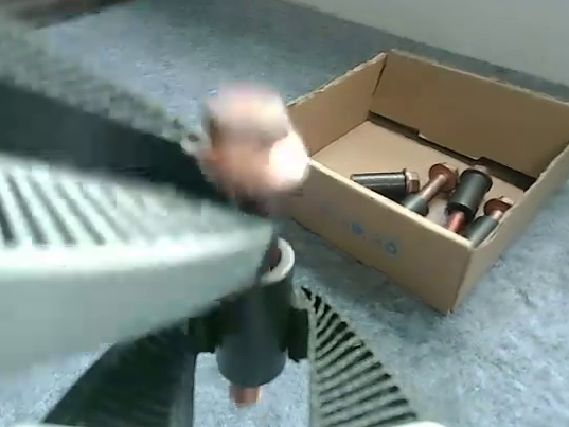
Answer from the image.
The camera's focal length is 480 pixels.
Depth estimate for the sleeve at (248, 337), please. [inches] Just the number.
4.3

What's the depth of the surface at (134, 20) in this frame (inches)? Just the number.
23.4

which is deeper the surface at (248, 266) or the surface at (65, 48)
surface at (65, 48)

What's the distance to the surface at (541, 340) from the camera position (inches)? Just the number.
9.2

Estimate depth: the surface at (172, 270). [inches] Just the number.
3.0

What distance separates the surface at (69, 33) from the camera (inches)? Just the number.
22.5

Determine the distance from the sleeve at (248, 337) to the surface at (69, 33). [inches] Just the number.
22.8

